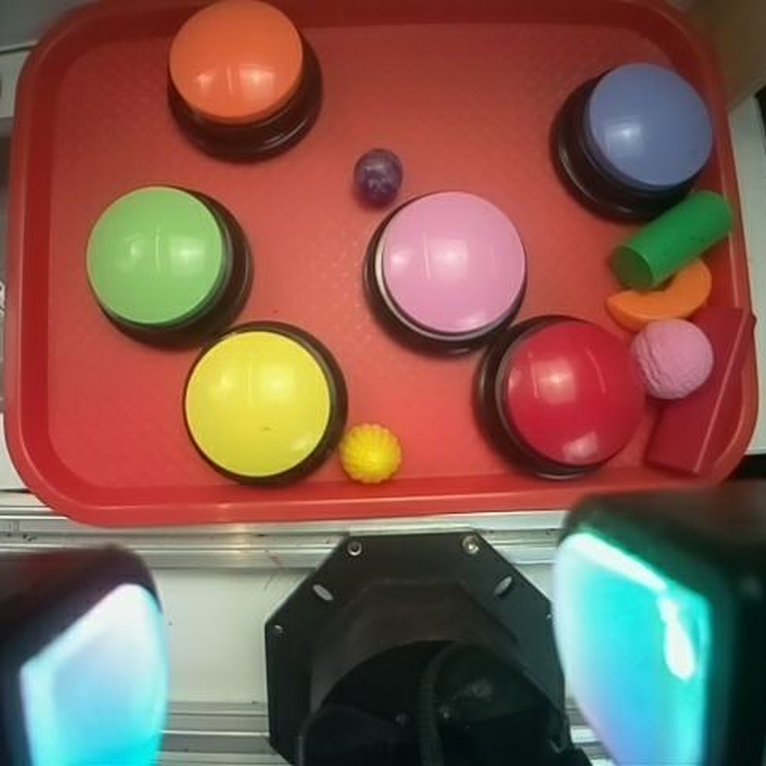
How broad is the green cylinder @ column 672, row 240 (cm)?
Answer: 2.8 centimeters
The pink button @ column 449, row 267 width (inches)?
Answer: 3.0 inches
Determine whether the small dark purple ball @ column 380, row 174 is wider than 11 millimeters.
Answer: yes
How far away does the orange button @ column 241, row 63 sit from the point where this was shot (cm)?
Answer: 25.7 centimeters
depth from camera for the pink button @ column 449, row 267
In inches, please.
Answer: 10.1 inches
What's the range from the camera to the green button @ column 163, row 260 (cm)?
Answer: 25.3 centimeters
